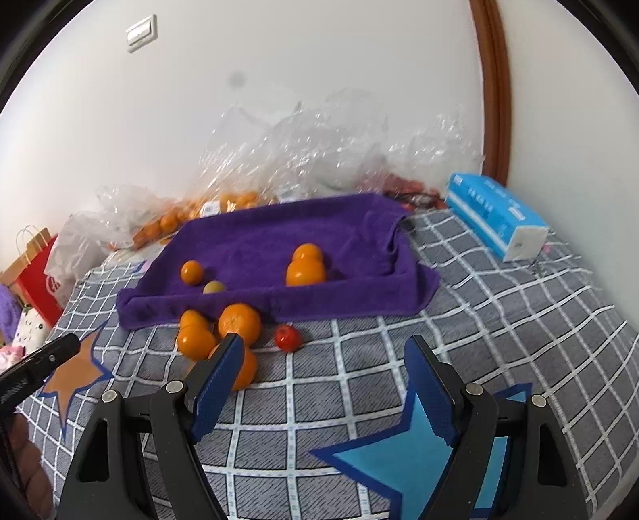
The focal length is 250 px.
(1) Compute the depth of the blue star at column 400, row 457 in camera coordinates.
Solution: 0.114 m
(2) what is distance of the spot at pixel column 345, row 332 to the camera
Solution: 0.215 m
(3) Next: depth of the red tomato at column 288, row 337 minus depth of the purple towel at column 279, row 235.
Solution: -0.165 m
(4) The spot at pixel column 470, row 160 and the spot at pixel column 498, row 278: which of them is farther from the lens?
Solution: the spot at pixel column 470, row 160
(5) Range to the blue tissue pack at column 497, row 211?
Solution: 0.246 m
